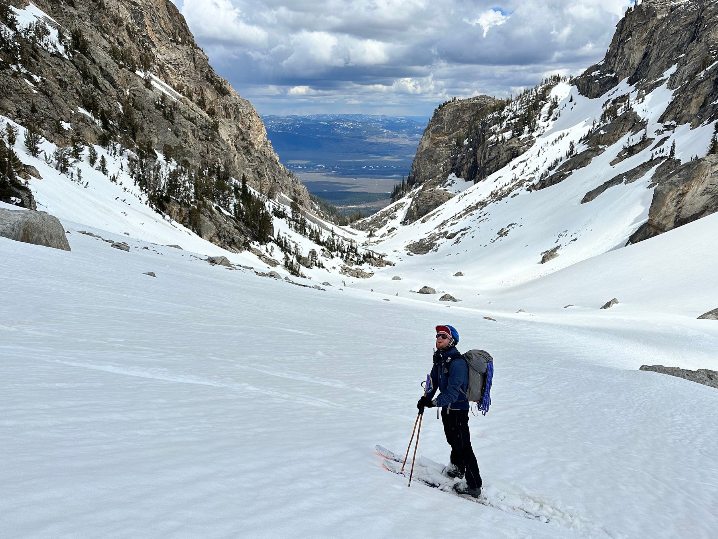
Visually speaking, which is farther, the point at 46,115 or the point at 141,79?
the point at 141,79

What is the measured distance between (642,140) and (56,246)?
67.8 metres

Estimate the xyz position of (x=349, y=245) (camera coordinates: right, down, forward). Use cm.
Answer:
(-173, -403, 7560)

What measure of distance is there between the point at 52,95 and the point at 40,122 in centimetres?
492

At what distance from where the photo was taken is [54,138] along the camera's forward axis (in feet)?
121

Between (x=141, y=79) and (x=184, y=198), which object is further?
(x=141, y=79)

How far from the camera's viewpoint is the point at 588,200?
54511 mm

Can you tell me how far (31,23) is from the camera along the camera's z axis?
44155mm

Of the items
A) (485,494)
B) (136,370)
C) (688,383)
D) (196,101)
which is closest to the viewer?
(485,494)

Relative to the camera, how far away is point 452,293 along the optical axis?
142 ft

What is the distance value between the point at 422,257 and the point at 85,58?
52950 mm

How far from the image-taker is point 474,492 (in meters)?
5.35

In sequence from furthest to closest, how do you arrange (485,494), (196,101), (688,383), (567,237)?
(196,101), (567,237), (688,383), (485,494)

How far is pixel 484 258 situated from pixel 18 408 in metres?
57.0

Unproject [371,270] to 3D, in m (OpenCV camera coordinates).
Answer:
(1.81, 0.14, 64.26)

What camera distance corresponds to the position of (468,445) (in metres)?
5.50

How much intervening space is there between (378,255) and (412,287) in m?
27.9

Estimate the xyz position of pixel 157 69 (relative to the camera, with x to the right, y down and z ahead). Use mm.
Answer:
(-31010, -30707, 67882)

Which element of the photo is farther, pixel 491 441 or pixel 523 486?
pixel 491 441

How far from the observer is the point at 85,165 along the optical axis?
121 feet

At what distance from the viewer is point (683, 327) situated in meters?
19.0

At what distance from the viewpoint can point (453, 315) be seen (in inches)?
918

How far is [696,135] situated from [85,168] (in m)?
62.1
